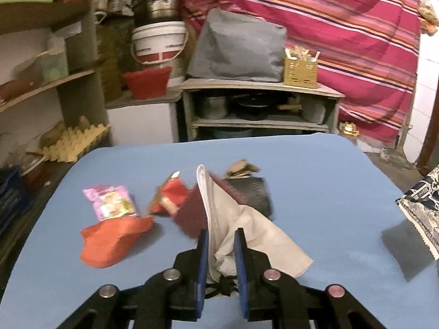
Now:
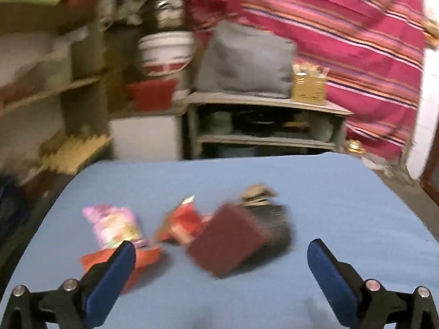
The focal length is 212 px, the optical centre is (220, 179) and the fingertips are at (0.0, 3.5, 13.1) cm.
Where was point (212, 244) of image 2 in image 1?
[195, 213]
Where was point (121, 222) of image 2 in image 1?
[117, 199]
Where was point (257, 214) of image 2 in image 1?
[238, 186]
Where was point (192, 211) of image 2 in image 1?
[179, 184]
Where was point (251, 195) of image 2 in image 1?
[235, 170]
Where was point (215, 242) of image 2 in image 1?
[198, 211]
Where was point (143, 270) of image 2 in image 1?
[136, 238]
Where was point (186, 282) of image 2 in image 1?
[174, 248]
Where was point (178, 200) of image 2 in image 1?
[167, 176]
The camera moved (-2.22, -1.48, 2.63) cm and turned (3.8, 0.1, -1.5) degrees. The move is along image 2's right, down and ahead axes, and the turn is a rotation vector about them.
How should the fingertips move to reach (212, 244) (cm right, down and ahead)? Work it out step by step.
Same point in image 1: (195, 213)
Lens distortion: small
Corrected for the turn = (195, 213) rotated by (-3.8, -0.1, 1.5) degrees = (193, 227)
Disparity in x = 193 - 212 = -19 px
Pixels from centre = 193 - 220 = -27 px
Depth = (focal length × move right - pixels from centre × move ahead) / disparity = (212 × (-2.22) - (-27) × 2.63) / (-19) = (-470.64 - (-71.01)) / (-19) = -399.63 / (-19) = 21.0 cm
Right of the camera ≈ -0.9 cm
Down from the camera ≈ 6.7 cm
From the fingertips = (right, down, depth) - fingertips = (-0.9, 6.7, 21.0) - (0.0, 3.5, 13.1) = (-0.9, 3.2, 7.9) cm
Is that point where the fingertips would close? no
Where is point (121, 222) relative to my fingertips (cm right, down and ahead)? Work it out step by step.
Same point in image 1: (117, 199)
Lens distortion: too large to triangulate
Estimated depth ≈ 26.7 cm
Right of the camera ≈ -13.7 cm
Down from the camera ≈ 6.0 cm
From the fingertips = (right, down, depth) - fingertips = (-13.7, 6.0, 26.7) - (0.0, 3.5, 13.1) = (-13.7, 2.5, 13.6) cm
Is that point where the fingertips would close? no
